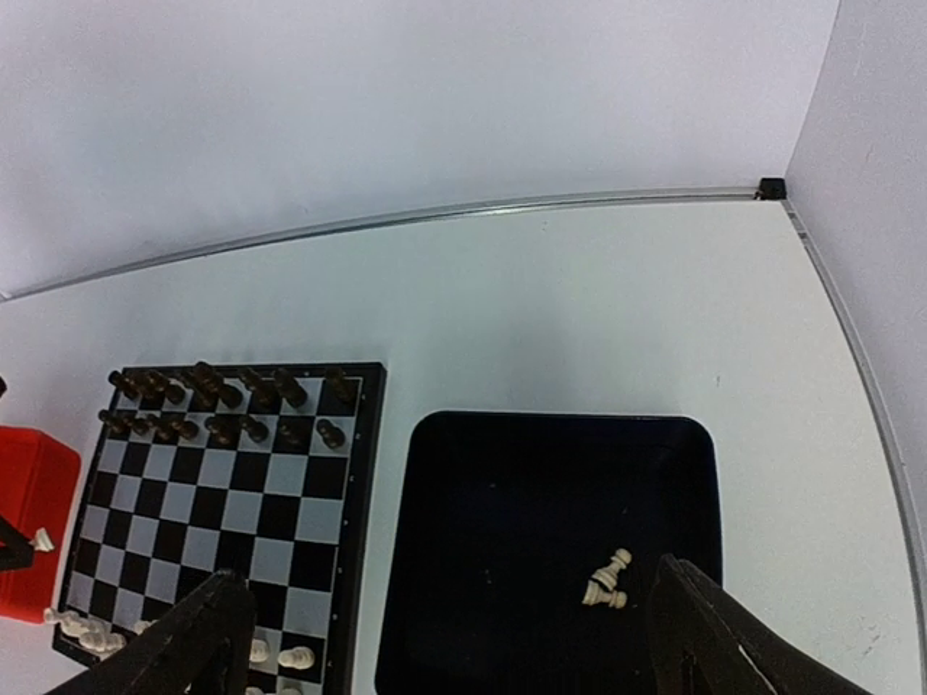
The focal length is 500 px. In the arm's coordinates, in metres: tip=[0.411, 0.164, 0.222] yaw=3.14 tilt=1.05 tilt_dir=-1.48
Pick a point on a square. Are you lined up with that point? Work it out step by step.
Square: at (313, 558)
Spot straight below the gripper: (510, 624)
Gap right in the picture ~ -0.128 m
Gap up in the picture ~ 0.044 m
Picture right, in the arm's axes = (cos(yaw), sin(yaw)) = (cos(3.14), sin(3.14)) = (-1.000, 0.002)
Picture up, in the arm's axes = (-sin(yaw), cos(yaw)) = (-0.002, -1.000)
Move = gap right * picture right + gap up * picture up = -0.128 * (-1.000, 0.002) + 0.044 * (-0.002, -1.000) = (0.128, -0.044) m
Target = tip + move = (0.411, 0.164) + (0.128, -0.044) = (0.539, 0.120) m
Length of the move = sqrt(0.128**2 + (-0.044)**2) = 0.135 m
Lined up (within 0.02 m)? 0.135 >= 0.02, so no
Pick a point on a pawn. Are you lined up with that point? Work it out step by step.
Pawn: at (333, 435)
Spot straight below the gripper: (510, 624)
Gap right in the picture ~ -0.113 m
Gap up in the picture ~ 0.130 m
Picture right, in the arm's axes = (cos(yaw), sin(yaw)) = (cos(3.14), sin(3.14)) = (-1.000, 0.002)
Picture up, in the arm's axes = (-sin(yaw), cos(yaw)) = (-0.002, -1.000)
Move = gap right * picture right + gap up * picture up = -0.113 * (-1.000, 0.002) + 0.130 * (-0.002, -1.000) = (0.113, -0.130) m
Target = tip + move = (0.411, 0.164) + (0.113, -0.130) = (0.524, 0.034) m
Length of the move = sqrt(0.113**2 + (-0.130)**2) = 0.172 m
Lined up (within 0.02 m)? 0.172 >= 0.02, so no
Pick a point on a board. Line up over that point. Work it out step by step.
Board: at (175, 510)
Spot straight below the gripper: (510, 624)
Gap right in the picture ~ -0.252 m
Gap up in the picture ~ 0.075 m
Picture right, in the arm's axes = (cos(yaw), sin(yaw)) = (cos(3.14), sin(3.14)) = (-1.000, 0.002)
Picture up, in the arm's axes = (-sin(yaw), cos(yaw)) = (-0.002, -1.000)
Move = gap right * picture right + gap up * picture up = -0.252 * (-1.000, 0.002) + 0.075 * (-0.002, -1.000) = (0.252, -0.076) m
Target = tip + move = (0.411, 0.164) + (0.252, -0.076) = (0.663, 0.088) m
Length of the move = sqrt(0.252**2 + (-0.076)**2) = 0.263 m
Lined up to begin with (within 0.02 m)? 0.263 >= 0.02, so no
